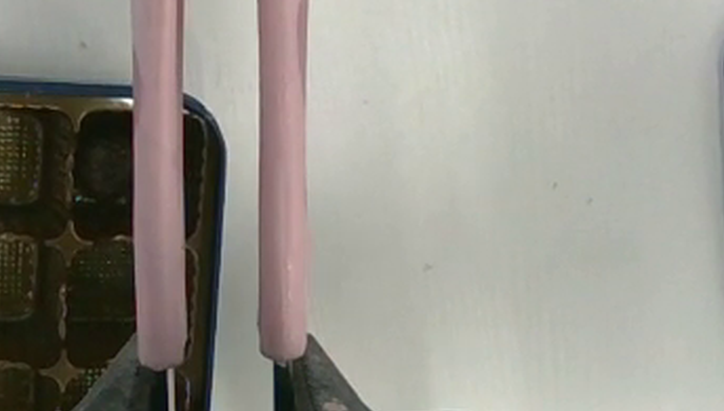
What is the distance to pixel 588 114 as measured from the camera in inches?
16.56

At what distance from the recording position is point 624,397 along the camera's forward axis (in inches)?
17.94

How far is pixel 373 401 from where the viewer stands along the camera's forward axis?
39.6cm

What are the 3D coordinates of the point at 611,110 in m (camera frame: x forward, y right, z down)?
(0.426, 0.109, -0.042)

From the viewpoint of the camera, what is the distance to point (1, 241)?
0.300 metres

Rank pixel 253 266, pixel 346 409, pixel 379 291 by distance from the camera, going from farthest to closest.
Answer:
pixel 379 291 → pixel 253 266 → pixel 346 409

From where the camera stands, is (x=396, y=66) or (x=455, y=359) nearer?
(x=396, y=66)

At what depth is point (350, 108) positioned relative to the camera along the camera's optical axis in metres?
0.370

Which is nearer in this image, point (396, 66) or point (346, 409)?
point (346, 409)

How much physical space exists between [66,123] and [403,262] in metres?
0.155

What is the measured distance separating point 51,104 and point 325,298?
0.141 metres

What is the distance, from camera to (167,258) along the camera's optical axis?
0.355 feet

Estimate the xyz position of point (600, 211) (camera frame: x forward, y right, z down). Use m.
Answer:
(0.432, 0.106, 0.003)

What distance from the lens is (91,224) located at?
1.033 feet

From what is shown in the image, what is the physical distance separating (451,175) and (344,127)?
0.055m

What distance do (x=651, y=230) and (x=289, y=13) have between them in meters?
0.374

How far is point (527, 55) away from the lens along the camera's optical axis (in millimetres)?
402

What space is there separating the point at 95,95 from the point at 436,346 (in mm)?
189

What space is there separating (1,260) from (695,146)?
0.319m

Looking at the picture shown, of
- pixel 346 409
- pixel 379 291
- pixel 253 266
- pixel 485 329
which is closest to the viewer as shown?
pixel 346 409

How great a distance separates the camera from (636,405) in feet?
1.509

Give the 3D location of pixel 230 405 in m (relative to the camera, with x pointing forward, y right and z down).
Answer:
(0.365, -0.054, 0.082)

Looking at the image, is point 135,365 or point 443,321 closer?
point 135,365
